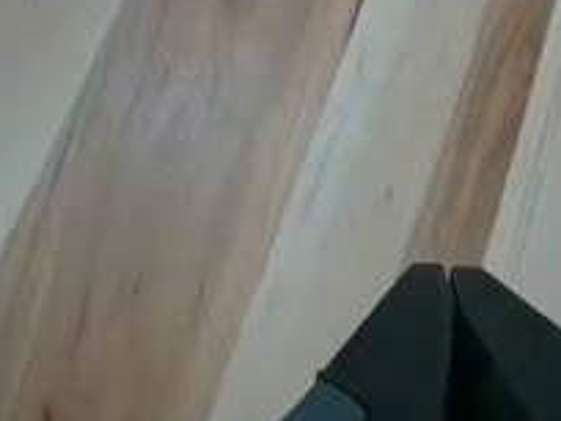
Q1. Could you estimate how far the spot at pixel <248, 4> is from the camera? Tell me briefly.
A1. Measured from the camera, the spot at pixel <248, 4> is 7.0 in away.

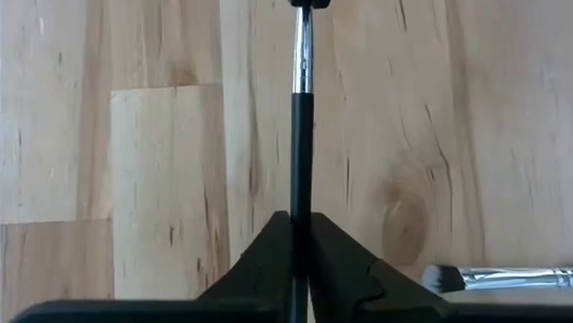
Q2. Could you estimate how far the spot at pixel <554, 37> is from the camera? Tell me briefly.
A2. Measured from the camera, the spot at pixel <554, 37> is 5.4 in away.

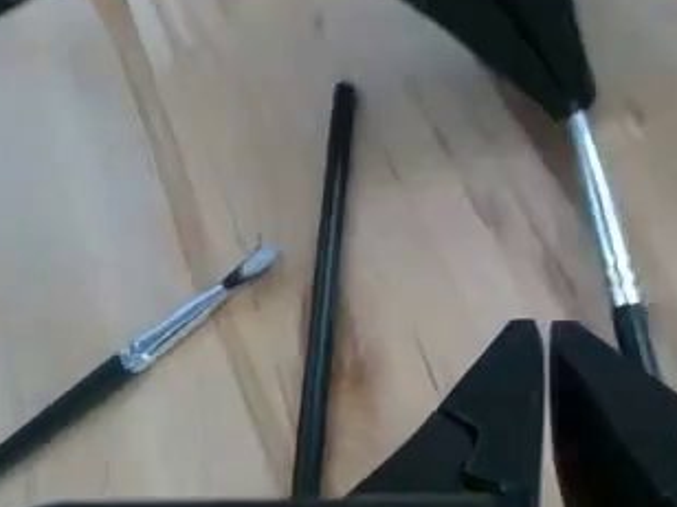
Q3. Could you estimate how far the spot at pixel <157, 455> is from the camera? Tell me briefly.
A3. Measured from the camera, the spot at pixel <157, 455> is 7.9 in away.

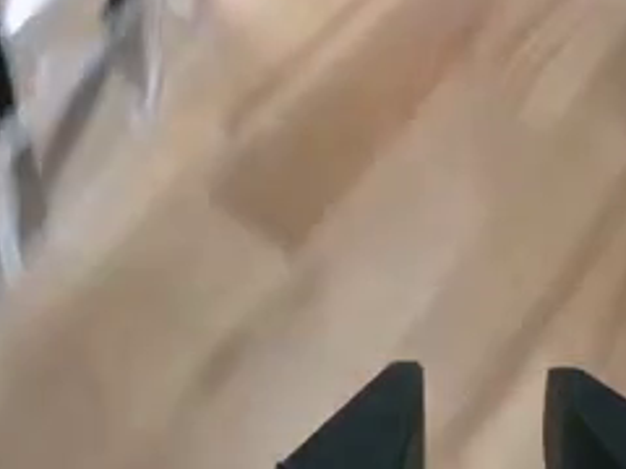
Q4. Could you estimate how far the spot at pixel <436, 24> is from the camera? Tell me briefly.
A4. Measured from the camera, the spot at pixel <436, 24> is 13.1 in away.

